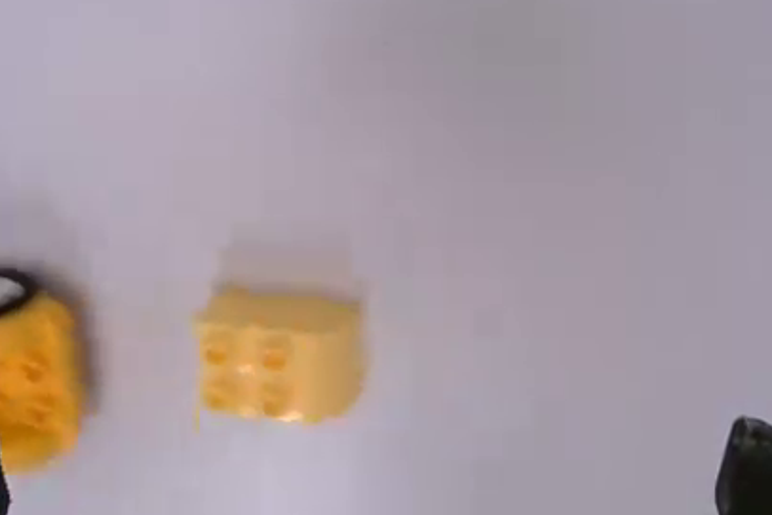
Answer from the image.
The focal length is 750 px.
(1) How much left-right adjustment before the fingers are lined up with the yellow lego block seen at <282, 356>? No need to be exact.
Solution: 2 cm to the left
(2) how much further does the gripper need to advance to be level with the yellow lego block seen at <282, 356>
No need to be exact.
Solution: Roughly 10 cm
